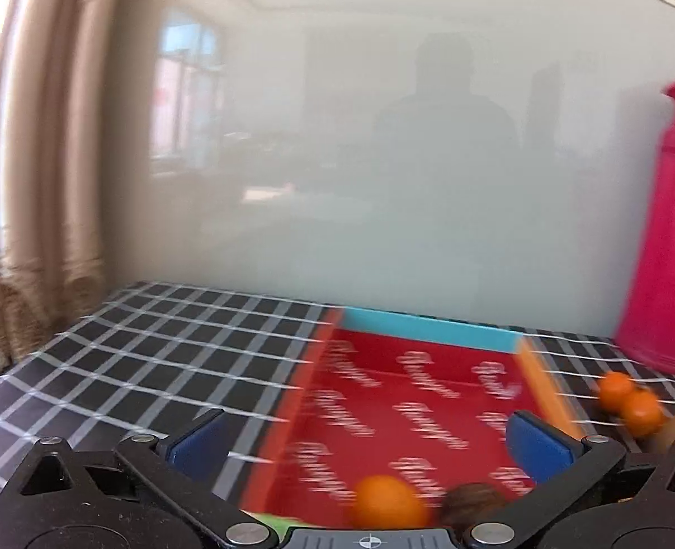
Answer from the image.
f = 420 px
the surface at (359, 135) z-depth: 20 in.
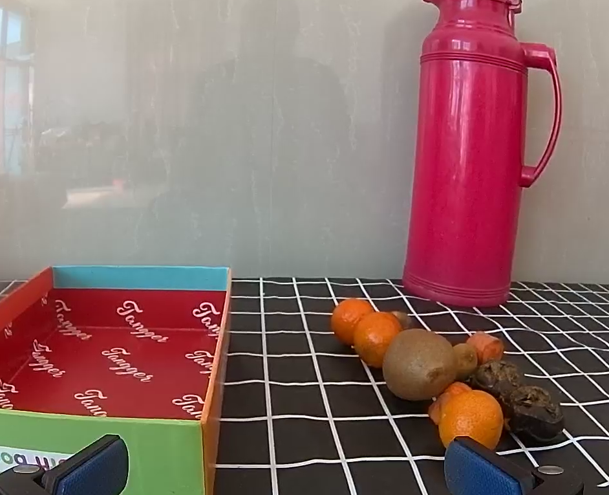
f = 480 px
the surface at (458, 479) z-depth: 5 in.
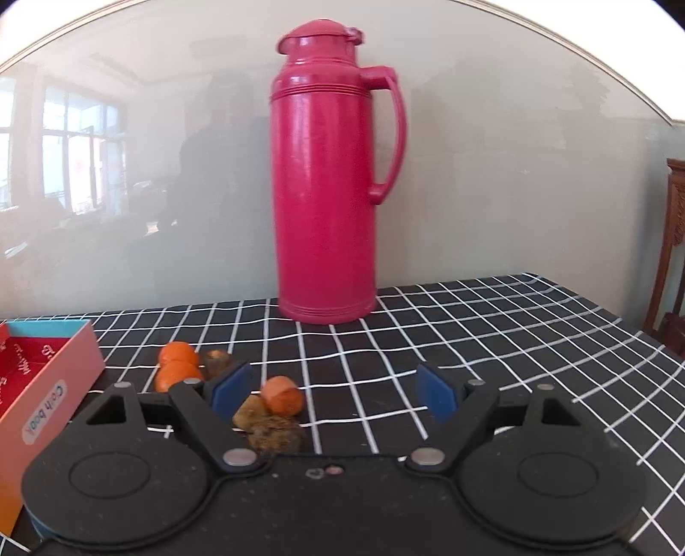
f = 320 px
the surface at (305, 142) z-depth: 13 in.
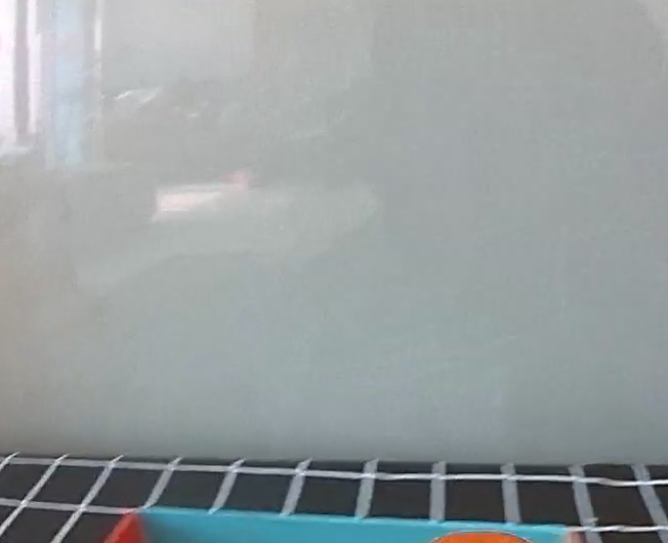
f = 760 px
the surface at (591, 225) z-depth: 17 in.
